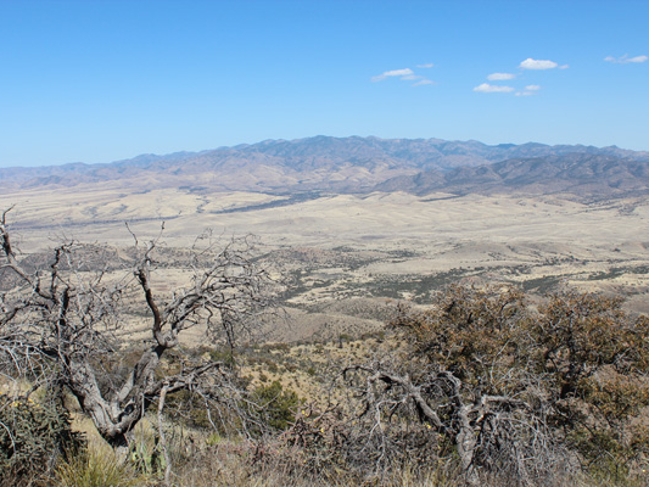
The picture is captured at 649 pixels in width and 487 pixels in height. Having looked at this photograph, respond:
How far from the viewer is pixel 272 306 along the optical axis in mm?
7007

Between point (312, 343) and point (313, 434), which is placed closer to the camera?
point (313, 434)

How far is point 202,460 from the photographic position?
564cm

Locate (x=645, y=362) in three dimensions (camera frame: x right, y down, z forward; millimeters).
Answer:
(8531, 3158, 12787)

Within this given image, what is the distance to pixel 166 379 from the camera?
19.5 feet

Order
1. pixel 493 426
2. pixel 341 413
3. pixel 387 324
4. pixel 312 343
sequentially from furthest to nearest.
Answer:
pixel 312 343 > pixel 387 324 > pixel 341 413 > pixel 493 426

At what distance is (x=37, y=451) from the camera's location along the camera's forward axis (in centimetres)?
496

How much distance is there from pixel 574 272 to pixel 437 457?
6586cm

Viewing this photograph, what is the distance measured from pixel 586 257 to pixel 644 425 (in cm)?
7120

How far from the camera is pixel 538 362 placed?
1316cm

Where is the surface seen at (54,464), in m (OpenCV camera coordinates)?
(-2.74, 2.24, 4.81)

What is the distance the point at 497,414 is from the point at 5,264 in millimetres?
6528

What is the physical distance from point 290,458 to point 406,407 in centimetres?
230

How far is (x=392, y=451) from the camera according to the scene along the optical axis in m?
5.76

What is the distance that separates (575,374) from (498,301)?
2835mm

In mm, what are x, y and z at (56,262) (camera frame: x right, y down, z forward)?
(-3494, 249, 6190)

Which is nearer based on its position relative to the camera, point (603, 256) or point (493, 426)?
point (493, 426)

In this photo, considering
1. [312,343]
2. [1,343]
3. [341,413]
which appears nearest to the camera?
[1,343]

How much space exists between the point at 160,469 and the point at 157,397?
131 centimetres

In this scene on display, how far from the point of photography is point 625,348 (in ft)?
41.8

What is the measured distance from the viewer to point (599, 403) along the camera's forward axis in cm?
1219

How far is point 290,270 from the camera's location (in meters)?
72.0

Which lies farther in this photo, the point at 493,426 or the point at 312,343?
the point at 312,343
